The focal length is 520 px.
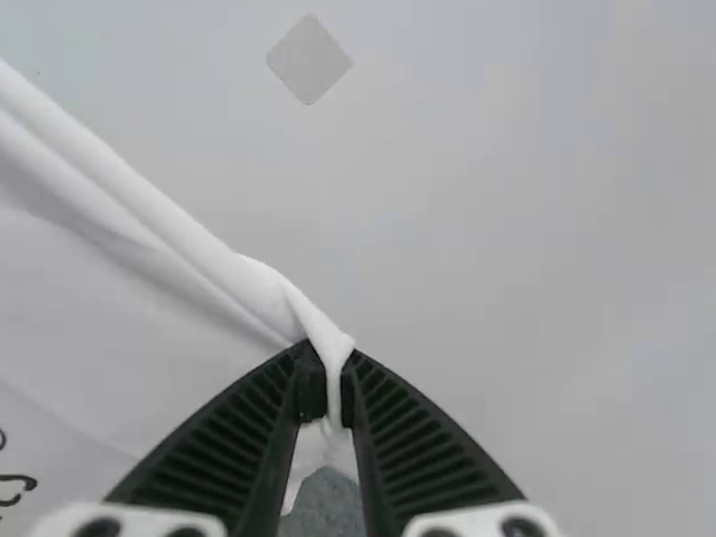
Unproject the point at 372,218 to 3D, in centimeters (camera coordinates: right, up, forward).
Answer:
(1.1, 4.0, 41.3)

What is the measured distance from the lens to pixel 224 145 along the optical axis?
43.4cm

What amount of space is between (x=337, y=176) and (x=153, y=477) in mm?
350

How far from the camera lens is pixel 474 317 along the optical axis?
40.2cm

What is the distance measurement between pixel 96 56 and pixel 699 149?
0.471 meters

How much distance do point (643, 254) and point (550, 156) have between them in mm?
97

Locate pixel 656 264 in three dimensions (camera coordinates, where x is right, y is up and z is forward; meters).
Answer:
(0.215, 0.003, 0.369)

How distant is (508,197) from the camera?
15.27 inches

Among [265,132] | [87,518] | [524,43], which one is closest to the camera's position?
[87,518]

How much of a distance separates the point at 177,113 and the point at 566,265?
1.103ft

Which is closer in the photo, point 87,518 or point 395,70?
point 87,518

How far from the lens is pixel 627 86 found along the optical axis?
14.23 inches

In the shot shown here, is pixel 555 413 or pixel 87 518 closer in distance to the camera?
pixel 87 518

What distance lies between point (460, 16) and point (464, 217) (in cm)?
14.8

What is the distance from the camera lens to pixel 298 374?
0.382 feet

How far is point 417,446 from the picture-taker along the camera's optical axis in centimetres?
9.4

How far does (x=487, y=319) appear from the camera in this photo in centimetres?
40.0

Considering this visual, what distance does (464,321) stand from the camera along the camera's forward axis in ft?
1.327

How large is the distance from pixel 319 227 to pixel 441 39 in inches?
6.73

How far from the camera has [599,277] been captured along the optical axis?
0.379m

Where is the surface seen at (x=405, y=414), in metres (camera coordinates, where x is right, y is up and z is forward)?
(0.009, -0.029, 0.101)

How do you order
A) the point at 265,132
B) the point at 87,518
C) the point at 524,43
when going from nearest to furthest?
the point at 87,518
the point at 524,43
the point at 265,132
